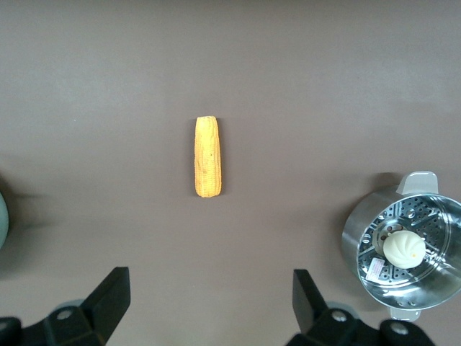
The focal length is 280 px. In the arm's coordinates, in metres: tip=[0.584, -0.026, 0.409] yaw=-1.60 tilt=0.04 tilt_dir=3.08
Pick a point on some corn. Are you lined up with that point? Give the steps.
Corn: pixel (207, 162)
Where the gripper would land: (225, 171)
Gap right in the picture ≈ -0.033 m
Gap up in the picture ≈ 0.024 m
Picture right, in the arm's axes = (cos(yaw), sin(yaw)) = (cos(-1.60), sin(-1.60)) = (-0.029, -1.000)
Picture up, in the arm's axes = (-sin(yaw), cos(yaw)) = (1.000, -0.029)
Move = gap right * picture right + gap up * picture up = -0.033 * (-0.029, -1.000) + 0.024 * (1.000, -0.029) = (0.025, 0.032) m
New position = tip + move = (0.584, -0.026) + (0.025, 0.032) = (0.609, 0.006) m
Distance to move = sqrt(0.025^2 + 0.032^2) = 0.041 m
Lined up (within 0.02 m)? 0.041 >= 0.02, so no
